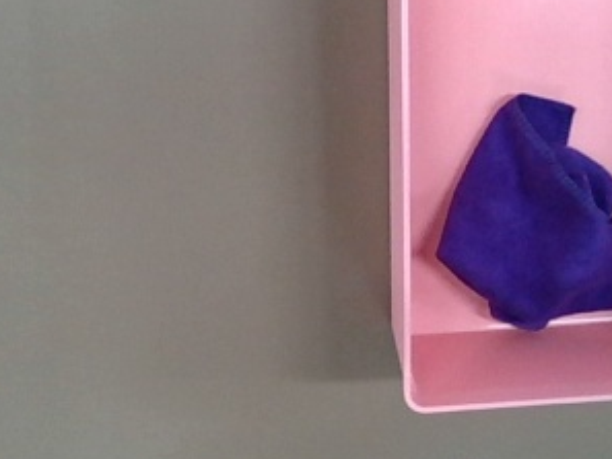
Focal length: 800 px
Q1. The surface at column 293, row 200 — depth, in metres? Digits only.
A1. 0.595

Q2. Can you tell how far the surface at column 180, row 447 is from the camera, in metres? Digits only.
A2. 0.649

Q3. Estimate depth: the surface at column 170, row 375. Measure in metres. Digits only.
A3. 0.629

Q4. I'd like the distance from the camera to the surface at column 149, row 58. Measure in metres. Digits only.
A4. 0.555

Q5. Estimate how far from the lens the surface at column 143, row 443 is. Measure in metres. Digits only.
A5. 0.646

